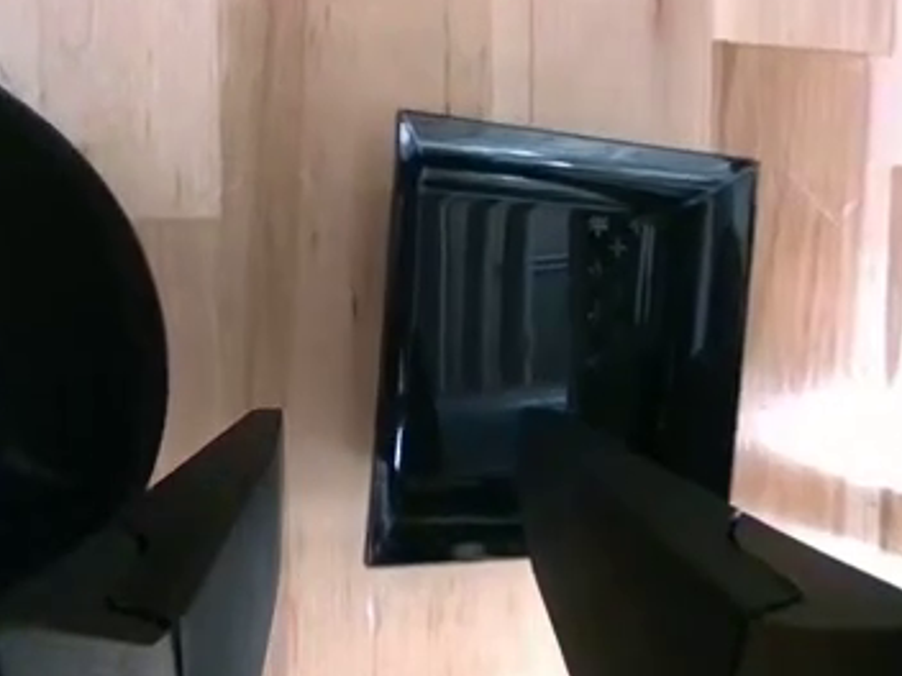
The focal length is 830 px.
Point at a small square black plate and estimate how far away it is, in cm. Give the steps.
Location: (570, 236)
Edges: (382, 338), (740, 365)
Span in pixels = sqrt((740 - 382)**2 + (365 - 338)**2) = 359 px
Actual span ~ 5.7 cm
Distance = focal length * actual span / span in pixels = 830 * 5.7 / 359 = 13.2 cm
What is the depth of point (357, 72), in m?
0.122
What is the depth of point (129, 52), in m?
0.112
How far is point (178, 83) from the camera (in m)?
0.114
